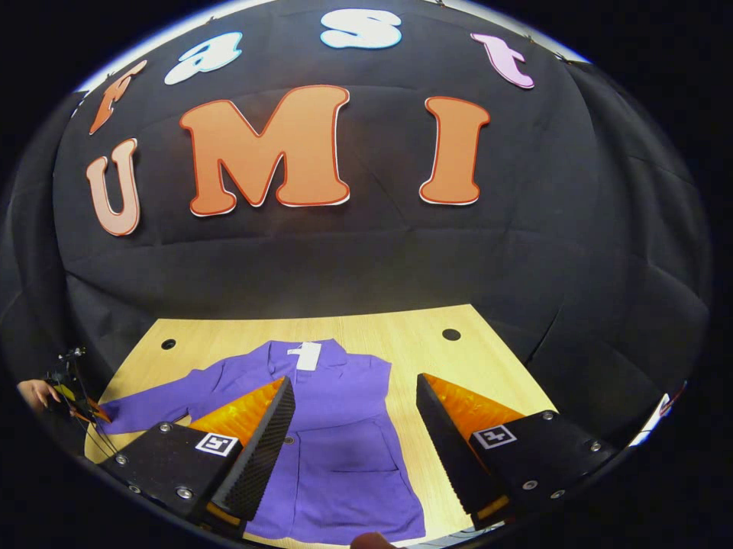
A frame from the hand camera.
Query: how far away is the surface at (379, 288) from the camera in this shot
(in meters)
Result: Somewhere near 0.662 m.
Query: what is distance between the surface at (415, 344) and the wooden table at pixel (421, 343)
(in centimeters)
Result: It's about 1.6 cm.
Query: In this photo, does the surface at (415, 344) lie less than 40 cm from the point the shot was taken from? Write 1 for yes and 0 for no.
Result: 0
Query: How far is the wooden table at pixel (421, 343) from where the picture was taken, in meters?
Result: It's about 0.612 m away.
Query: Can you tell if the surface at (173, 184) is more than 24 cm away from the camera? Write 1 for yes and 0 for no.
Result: 1
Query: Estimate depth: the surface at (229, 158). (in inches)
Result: 14.7 in or so.
